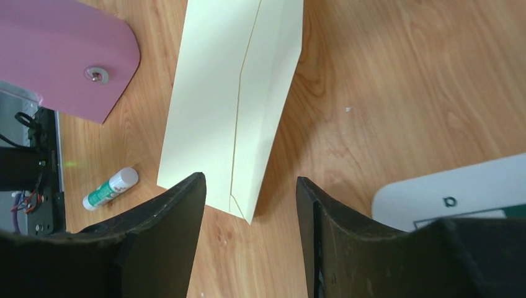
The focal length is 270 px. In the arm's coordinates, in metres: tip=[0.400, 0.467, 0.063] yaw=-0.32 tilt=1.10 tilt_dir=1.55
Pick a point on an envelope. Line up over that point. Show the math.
Envelope: pixel (230, 105)
Spot straight below the gripper: (283, 180)
Offset right in the picture ≈ -0.047 m
Offset up in the picture ≈ 0.061 m
Picture right, in the arm's axes = (cos(yaw), sin(yaw)) = (cos(-0.32), sin(-0.32)) = (0.949, -0.315)
Picture up, in the arm's axes = (-sin(yaw), cos(yaw)) = (0.315, 0.949)
Move = offset right * picture right + offset up * picture up = -0.047 * (0.949, -0.315) + 0.061 * (0.315, 0.949) = (-0.025, 0.073) m
New position = tip + move = (0.400, 0.467) + (-0.025, 0.073) = (0.375, 0.540) m
Length of the move = sqrt((-0.025)^2 + 0.073^2) = 0.077 m
Lined up already (within 0.02 m)? 0.077 >= 0.02, so no
